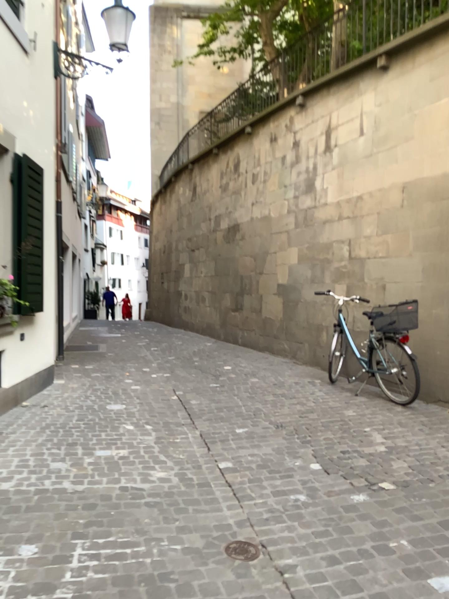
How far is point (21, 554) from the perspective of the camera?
2.21 m

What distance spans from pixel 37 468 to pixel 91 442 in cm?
58

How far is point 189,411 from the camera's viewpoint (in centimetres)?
475

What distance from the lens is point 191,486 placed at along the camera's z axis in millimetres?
3068

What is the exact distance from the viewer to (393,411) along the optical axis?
462 centimetres

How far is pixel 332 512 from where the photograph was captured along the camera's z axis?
273 cm

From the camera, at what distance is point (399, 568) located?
2.21 meters

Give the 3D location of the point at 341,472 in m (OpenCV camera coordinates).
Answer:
(0.78, 1.20, 3.27)

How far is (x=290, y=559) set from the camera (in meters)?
2.30

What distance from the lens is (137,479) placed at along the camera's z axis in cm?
311

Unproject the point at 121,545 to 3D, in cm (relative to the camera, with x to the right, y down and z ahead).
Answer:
(-48, 120, 233)

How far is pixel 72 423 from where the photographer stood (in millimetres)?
4141

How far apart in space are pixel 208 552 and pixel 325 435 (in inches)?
75.8

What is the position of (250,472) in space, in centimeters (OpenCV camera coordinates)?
(18, 121, 331)
